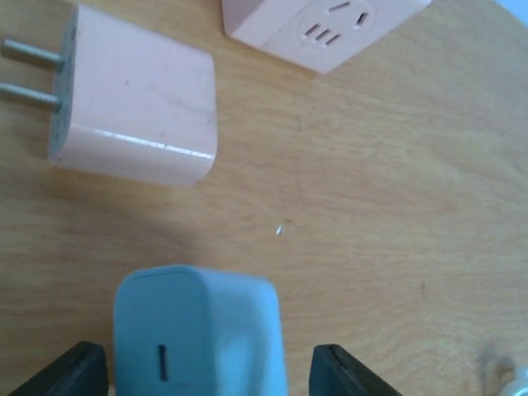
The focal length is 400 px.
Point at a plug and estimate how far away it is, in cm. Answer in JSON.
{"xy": [130, 103], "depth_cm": 10.4}
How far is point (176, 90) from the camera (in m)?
0.113
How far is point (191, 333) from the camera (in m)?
0.081
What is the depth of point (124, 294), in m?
0.092
